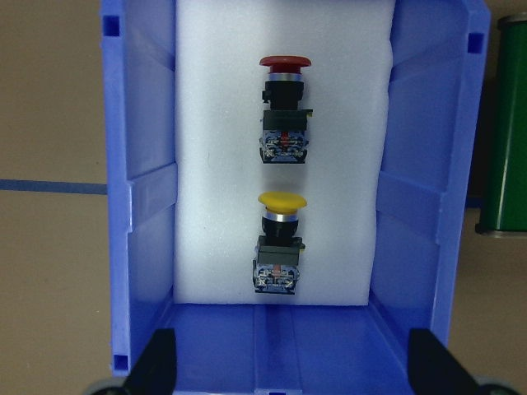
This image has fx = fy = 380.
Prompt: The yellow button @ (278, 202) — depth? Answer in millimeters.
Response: 293 millimeters

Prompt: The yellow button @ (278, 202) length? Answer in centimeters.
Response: 3.5 centimeters

